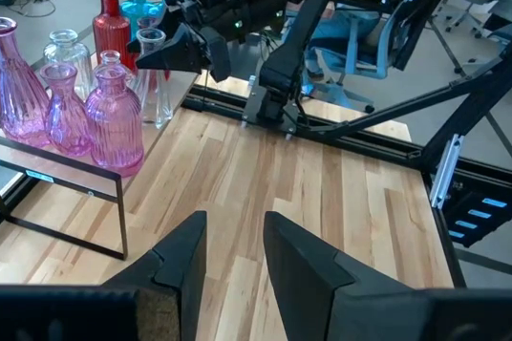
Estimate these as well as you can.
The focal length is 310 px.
1. Which way should I slide the picture under the crop box to centre the red vase at column 110, row 24, right or left?
right
2. If the photo were read like a map with north at the top, which of the ribbed pink vase at column 112, row 102 or the red vase at column 110, row 24 would be further south?
the ribbed pink vase
3. Relative to the ribbed pink vase at column 112, row 102, is steering to the left a move toward or away from it?
toward
